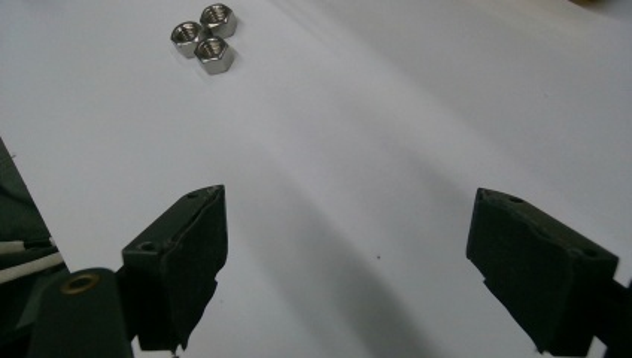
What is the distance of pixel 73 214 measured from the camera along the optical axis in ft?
0.605

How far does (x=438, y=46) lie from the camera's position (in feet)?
0.652

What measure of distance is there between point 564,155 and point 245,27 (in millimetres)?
208

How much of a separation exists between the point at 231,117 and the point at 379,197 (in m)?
0.101

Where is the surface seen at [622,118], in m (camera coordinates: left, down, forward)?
(-0.159, -0.031, 0.167)

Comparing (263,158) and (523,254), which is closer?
(523,254)

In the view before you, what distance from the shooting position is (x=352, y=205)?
0.167 metres

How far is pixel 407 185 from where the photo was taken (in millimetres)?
167

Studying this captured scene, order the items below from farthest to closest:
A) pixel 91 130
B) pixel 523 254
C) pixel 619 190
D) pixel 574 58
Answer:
pixel 91 130 → pixel 574 58 → pixel 619 190 → pixel 523 254

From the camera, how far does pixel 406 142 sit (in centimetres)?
17.7

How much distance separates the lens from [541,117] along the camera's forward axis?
0.173 metres

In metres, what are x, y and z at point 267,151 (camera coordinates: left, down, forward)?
(0.027, -0.016, 0.185)

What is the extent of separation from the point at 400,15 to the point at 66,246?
0.244 m

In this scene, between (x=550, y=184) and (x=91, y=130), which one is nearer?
(x=550, y=184)

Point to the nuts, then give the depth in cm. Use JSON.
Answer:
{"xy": [204, 38], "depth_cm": 21.5}

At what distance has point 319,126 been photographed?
187 millimetres

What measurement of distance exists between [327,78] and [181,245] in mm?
155

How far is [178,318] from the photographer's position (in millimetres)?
67
